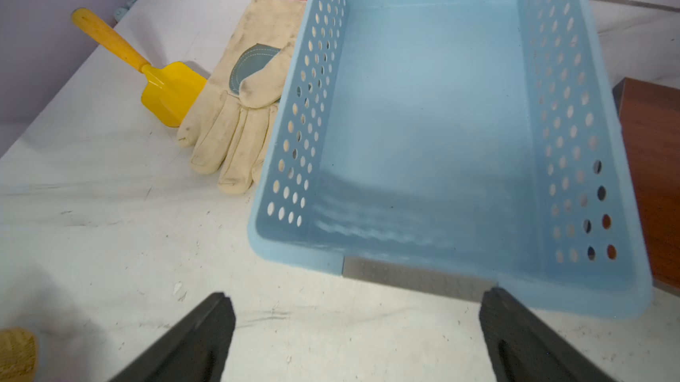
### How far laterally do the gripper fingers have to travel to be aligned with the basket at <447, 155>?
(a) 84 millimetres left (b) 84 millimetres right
b

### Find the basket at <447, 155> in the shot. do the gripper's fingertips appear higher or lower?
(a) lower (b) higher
a

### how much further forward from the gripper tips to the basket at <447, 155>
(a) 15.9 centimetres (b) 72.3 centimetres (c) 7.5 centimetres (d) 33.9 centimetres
a

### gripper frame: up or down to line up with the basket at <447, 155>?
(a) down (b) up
a

